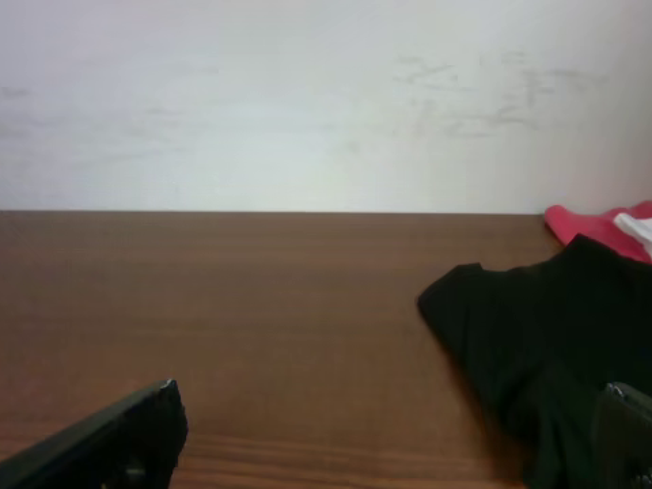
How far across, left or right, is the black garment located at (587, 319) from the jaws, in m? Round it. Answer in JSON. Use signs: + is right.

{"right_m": 0.18}

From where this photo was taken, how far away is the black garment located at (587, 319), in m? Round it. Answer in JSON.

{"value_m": 0.40}

